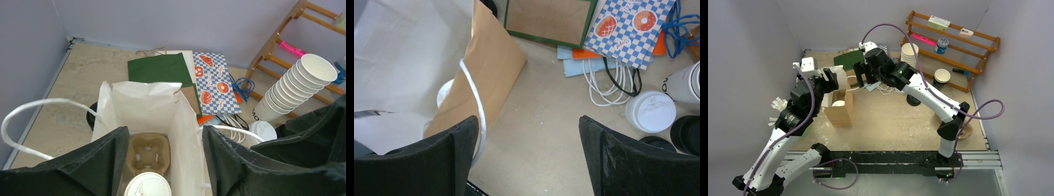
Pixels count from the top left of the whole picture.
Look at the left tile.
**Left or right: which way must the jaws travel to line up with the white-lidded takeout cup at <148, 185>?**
Left

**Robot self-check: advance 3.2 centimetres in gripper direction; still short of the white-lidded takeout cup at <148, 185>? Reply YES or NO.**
NO

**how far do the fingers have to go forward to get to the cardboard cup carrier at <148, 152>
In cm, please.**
About 12.4 centimetres

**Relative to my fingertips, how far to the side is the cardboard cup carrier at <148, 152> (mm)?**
Left by 63 millimetres

